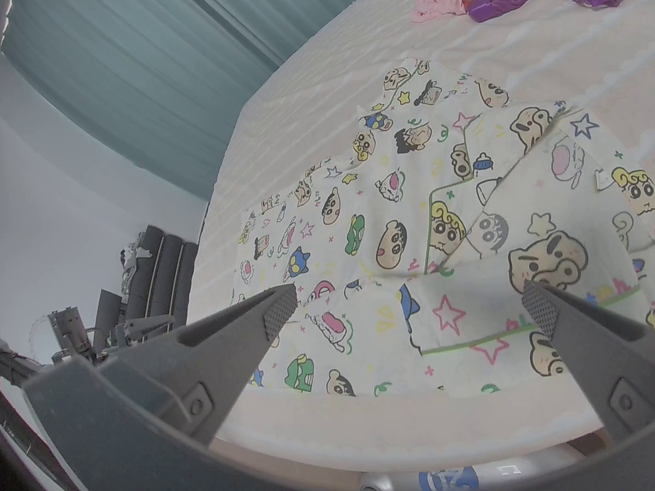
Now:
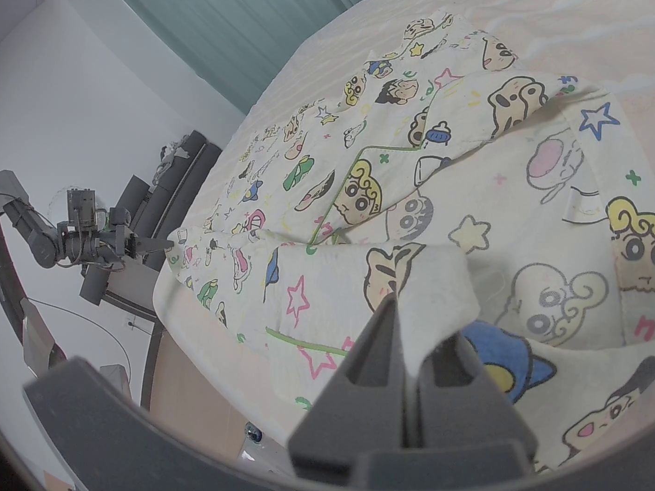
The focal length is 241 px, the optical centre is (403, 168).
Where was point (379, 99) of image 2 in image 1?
[400, 150]
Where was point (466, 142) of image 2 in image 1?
[507, 162]
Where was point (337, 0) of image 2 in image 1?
[265, 58]
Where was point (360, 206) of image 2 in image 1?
[451, 238]
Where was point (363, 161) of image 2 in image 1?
[437, 202]
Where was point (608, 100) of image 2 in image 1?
[586, 112]
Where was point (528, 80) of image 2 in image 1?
[534, 109]
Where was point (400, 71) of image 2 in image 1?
[402, 120]
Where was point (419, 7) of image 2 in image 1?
[374, 55]
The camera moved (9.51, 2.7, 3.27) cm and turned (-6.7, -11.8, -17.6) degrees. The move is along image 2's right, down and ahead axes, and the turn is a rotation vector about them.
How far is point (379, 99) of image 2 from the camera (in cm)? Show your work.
Match in image 1: (400, 150)
Lens distortion: small
Corrected for the turn = (400, 150) rotated by (6.7, 11.8, 17.6) degrees = (460, 129)
Shift in x = 460 - 379 = 81 px
Pixels from centre = 460 - 403 = 57 px
Depth = (focal length * move right - pixels from centre * move ahead) / shift = (241 * 9.51 - 57 * 3.27) / 81 = (2291.91 - 186.39) / 81 = 2105.52 / 81 = 26.0 cm
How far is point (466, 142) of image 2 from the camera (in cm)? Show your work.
Match in image 1: (507, 162)
Lens distortion: small
Corrected for the turn = (507, 162) rotated by (6.7, 11.8, 17.6) degrees = (573, 176)
Shift in x = 573 - 466 = 107 px
Pixels from centre = 573 - 403 = 170 px
Depth = (focal length * move right - pixels from centre * move ahead) / shift = (241 * 9.51 - 170 * 3.27) / 107 = (2291.91 - 555.9) / 107 = 1736.01 / 107 = 16.2 cm
